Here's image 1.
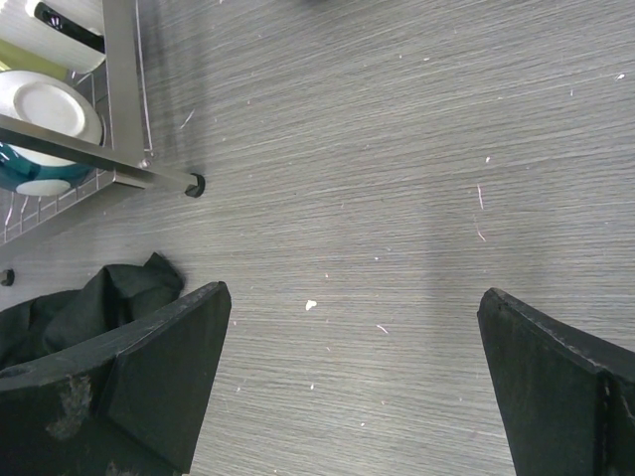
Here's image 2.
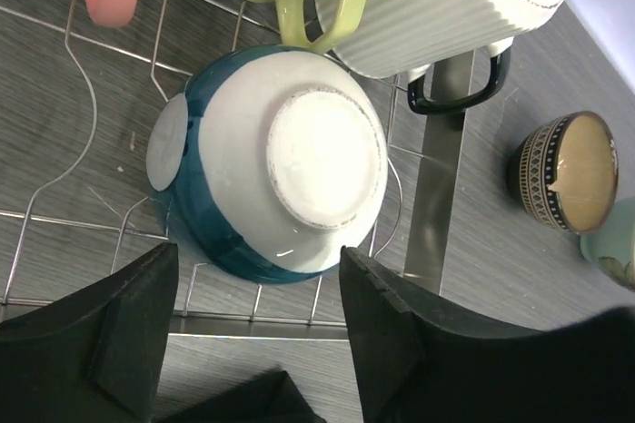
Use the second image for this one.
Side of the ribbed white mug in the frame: right.
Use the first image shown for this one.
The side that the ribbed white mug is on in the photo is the left.
